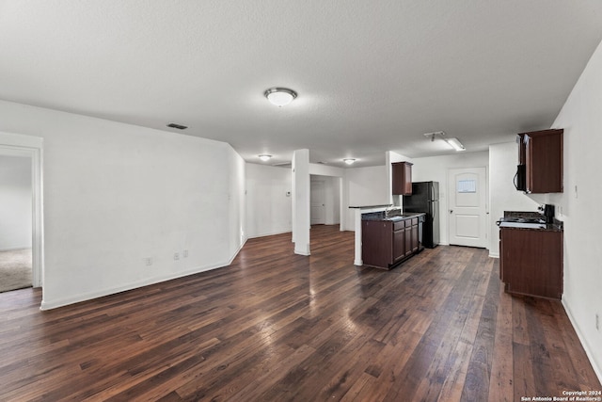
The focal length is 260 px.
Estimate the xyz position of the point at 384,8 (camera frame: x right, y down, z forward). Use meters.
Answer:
(0.48, -1.12, 1.52)

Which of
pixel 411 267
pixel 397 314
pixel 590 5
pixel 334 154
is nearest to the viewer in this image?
pixel 590 5

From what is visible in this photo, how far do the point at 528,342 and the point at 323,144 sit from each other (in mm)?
4272

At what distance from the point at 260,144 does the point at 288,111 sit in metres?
2.13

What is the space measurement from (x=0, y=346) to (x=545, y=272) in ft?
19.5

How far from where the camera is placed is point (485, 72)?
235cm

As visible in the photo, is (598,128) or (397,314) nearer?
(598,128)

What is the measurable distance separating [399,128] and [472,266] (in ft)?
9.64

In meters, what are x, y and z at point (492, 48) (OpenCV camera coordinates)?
(1.43, -1.13, 1.96)

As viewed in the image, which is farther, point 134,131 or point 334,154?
point 334,154

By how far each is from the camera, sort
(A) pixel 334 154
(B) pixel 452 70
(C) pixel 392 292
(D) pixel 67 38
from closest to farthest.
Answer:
(D) pixel 67 38 → (B) pixel 452 70 → (C) pixel 392 292 → (A) pixel 334 154

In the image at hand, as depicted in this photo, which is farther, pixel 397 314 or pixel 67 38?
pixel 397 314

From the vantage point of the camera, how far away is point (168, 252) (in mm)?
4348

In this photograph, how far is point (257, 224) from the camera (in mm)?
8602

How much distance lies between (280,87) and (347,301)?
264cm

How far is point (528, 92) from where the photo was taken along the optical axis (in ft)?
9.25

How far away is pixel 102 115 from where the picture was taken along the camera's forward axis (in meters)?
3.45

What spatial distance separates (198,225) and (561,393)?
187 inches

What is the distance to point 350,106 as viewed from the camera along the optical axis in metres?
3.22

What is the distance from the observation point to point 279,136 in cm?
473

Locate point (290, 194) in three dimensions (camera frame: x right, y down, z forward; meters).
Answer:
(-0.40, -0.24, 9.65)

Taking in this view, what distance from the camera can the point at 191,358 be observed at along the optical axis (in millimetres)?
2197

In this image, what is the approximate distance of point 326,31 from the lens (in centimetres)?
173
